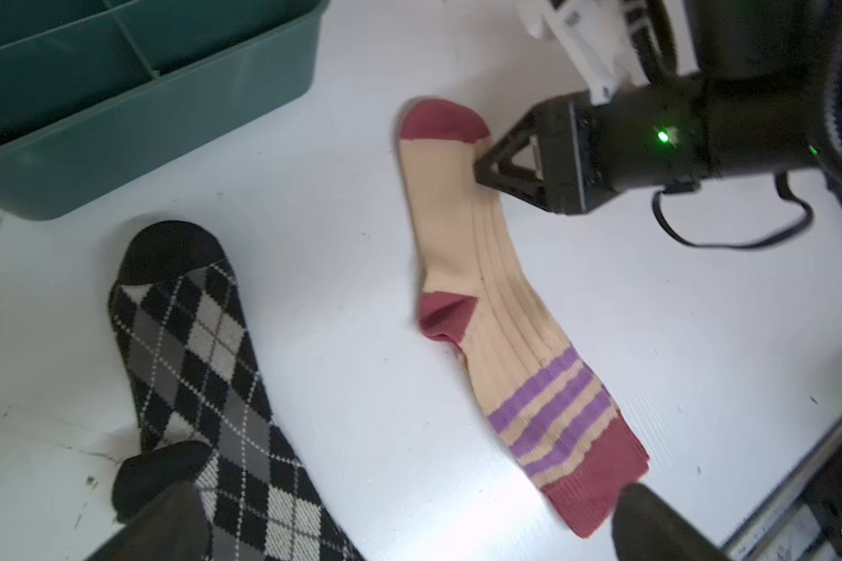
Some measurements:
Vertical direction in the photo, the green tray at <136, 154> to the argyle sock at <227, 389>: down.
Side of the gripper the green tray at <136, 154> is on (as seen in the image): left
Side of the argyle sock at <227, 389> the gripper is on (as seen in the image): right
